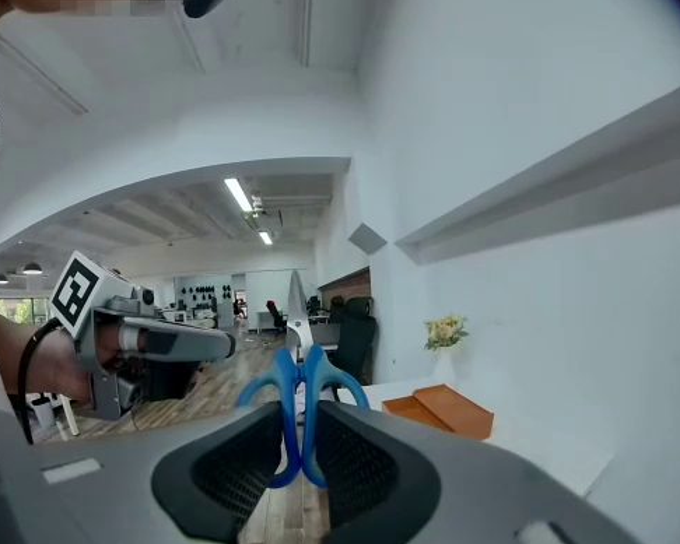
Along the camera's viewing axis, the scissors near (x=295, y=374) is 0.1 m out.
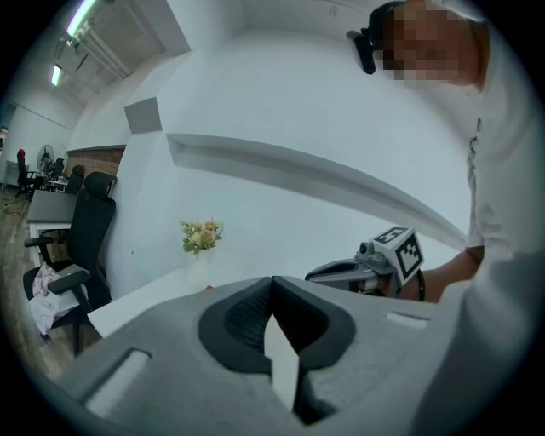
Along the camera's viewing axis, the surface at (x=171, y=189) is 0.7 m out.
